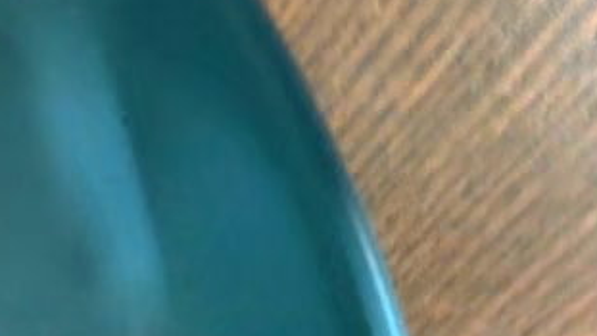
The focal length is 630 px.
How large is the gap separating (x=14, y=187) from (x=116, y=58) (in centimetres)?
2.5

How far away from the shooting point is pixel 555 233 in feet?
0.296

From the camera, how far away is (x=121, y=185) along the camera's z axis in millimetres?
83

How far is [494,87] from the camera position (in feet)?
0.280

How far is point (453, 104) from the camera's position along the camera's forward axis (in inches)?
3.41

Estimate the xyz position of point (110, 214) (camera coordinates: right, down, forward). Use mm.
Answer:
(-26, 6, 84)

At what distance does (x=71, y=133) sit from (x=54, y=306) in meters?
0.026

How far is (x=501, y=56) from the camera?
84mm

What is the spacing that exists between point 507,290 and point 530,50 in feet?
0.109

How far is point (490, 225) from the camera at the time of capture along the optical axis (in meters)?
0.091

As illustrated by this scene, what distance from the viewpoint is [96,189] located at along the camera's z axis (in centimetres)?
8.4

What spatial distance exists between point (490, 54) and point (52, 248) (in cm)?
6.5

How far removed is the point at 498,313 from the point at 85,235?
0.195 ft

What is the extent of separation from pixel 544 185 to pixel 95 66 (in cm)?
6.1

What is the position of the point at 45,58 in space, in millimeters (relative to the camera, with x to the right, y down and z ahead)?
(-34, -15, 80)

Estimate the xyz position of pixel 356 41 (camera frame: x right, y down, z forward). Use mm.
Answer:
(7, -17, 86)

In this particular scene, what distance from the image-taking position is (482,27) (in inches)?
3.29

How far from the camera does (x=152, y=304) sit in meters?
0.085
